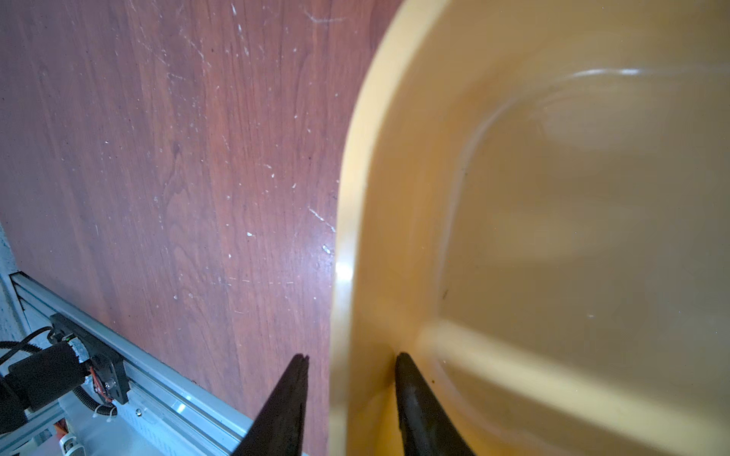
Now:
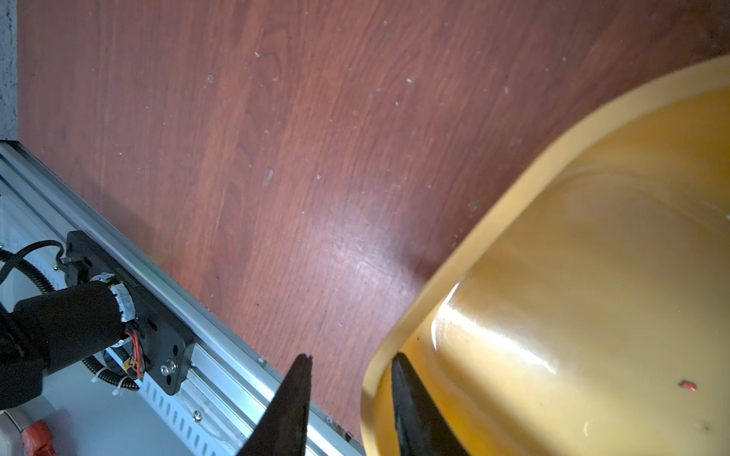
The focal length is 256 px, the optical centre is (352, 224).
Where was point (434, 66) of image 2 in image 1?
[109, 135]
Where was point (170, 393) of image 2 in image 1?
[127, 404]
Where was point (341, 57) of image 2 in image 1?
[85, 150]
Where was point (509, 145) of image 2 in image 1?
[147, 162]
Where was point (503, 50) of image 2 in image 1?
[121, 113]
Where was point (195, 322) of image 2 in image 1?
[120, 348]
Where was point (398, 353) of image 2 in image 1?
on the gripper
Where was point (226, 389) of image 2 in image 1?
[148, 387]
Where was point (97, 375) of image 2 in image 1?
[96, 411]
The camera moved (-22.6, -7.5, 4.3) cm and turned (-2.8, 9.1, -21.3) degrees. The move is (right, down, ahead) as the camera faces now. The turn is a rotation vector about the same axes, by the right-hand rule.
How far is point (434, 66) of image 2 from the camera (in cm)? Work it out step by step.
Same point in image 1: (109, 135)
Lens distortion: small, but non-square pixels can throw off triangulation
Depth ~ 12.7 cm
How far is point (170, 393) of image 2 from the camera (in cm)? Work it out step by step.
Same point in image 1: (127, 404)
Lens distortion: small, but non-square pixels can throw off triangulation
Depth ~ 23.9 cm
